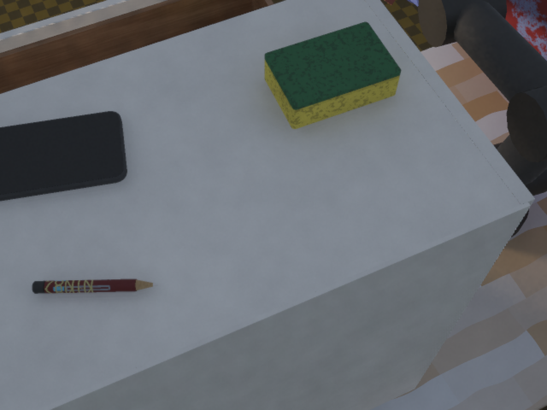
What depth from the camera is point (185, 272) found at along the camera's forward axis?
0.53 m

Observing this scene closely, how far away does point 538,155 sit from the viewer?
34.70 inches

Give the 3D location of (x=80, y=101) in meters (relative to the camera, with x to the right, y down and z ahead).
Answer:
(-0.175, -0.094, 0.623)

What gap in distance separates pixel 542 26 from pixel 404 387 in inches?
24.86

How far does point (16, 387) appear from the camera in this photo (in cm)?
48.6

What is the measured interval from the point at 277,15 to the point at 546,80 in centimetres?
40.8

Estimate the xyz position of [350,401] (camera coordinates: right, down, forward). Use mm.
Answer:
(99, 250, 886)

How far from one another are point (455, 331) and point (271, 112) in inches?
23.01

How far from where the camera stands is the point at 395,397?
1.00 meters

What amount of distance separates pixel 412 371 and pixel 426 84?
0.42 meters

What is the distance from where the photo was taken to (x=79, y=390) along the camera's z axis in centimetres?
48.6

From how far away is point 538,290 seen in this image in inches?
42.92

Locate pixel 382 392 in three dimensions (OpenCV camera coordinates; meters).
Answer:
(0.145, 0.251, 0.928)

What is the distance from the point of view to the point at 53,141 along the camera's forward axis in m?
0.59

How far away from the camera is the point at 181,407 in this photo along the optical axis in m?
0.60

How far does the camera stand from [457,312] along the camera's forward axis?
0.75 meters

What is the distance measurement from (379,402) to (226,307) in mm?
534

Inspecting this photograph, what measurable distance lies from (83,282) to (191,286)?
8.2cm
